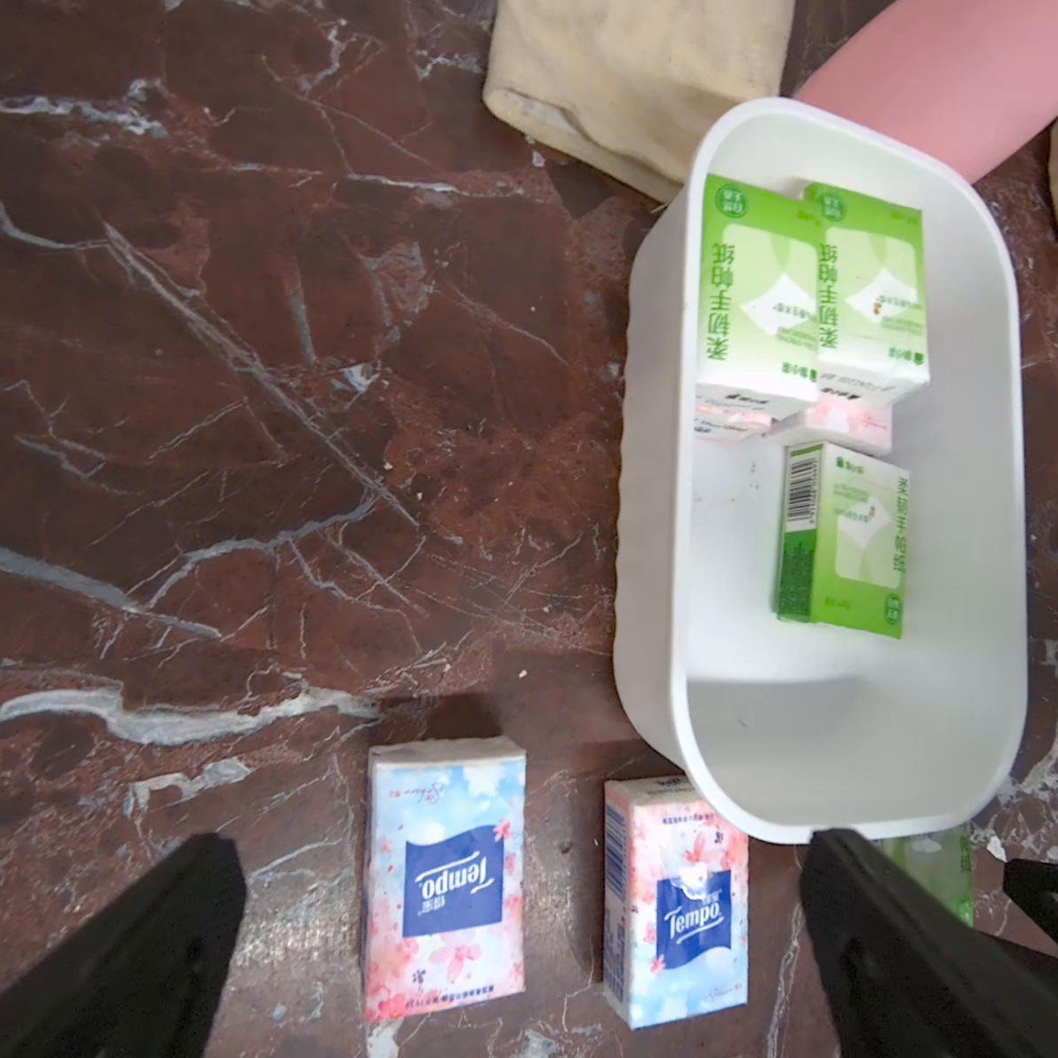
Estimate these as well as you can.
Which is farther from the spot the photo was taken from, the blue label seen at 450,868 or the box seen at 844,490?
Of the blue label seen at 450,868 and the box seen at 844,490, the one with the larger depth is the box.
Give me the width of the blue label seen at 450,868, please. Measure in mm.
Side to side, the width of the blue label seen at 450,868 is about 32 millimeters.
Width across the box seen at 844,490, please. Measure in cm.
A gripper closing on the box seen at 844,490 needs an opening of about 5.6 centimeters.
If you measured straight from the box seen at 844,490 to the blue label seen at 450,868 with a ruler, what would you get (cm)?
distance from the box seen at 844,490 to the blue label seen at 450,868 is roughly 20.9 centimeters
